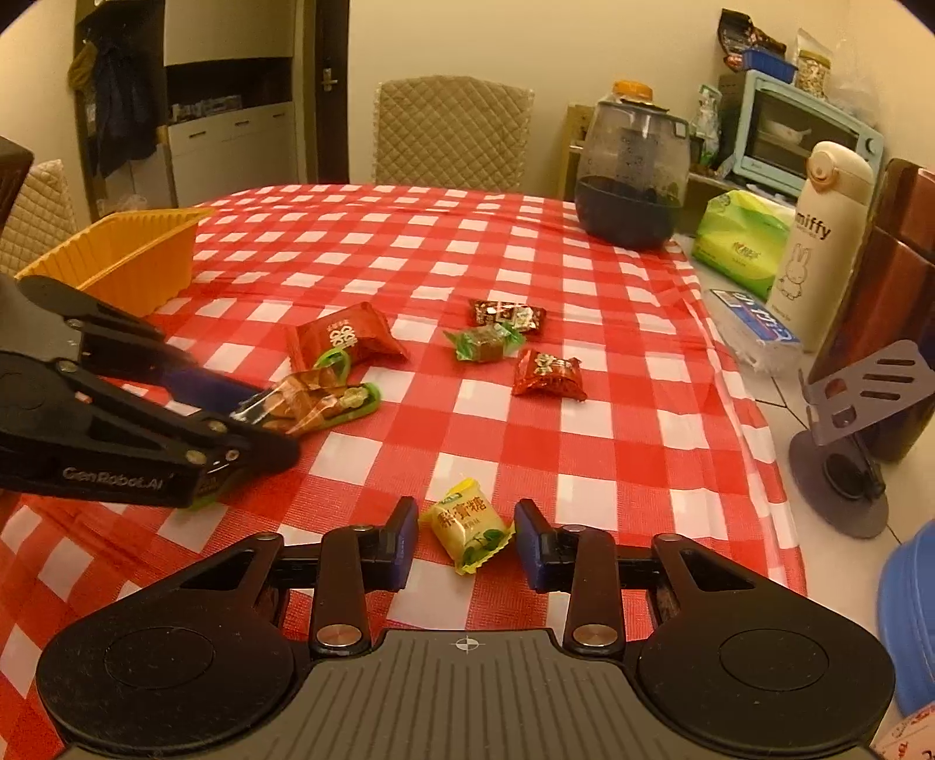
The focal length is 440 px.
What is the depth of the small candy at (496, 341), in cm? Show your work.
True size ≈ 4.0 cm
Endpoints: (455, 349), (522, 337)
Size in pixels = √((522 - 455)² + (349 - 337)²) = 68 px
Depth = focal length × true size / size in pixels = 440 × 4.0 / 68 = 25.9 cm
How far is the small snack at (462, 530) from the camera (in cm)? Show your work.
True size ≈ 2.2 cm
Endpoints: (443, 546), (491, 507)
Size in pixels = √((491 - 443)² + (546 - 507)²) = 62 px
Depth = focal length × true size / size in pixels = 440 × 2.2 / 62 = 15.6 cm
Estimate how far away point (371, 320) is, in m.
0.25
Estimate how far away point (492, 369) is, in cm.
25.0
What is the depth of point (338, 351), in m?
0.23
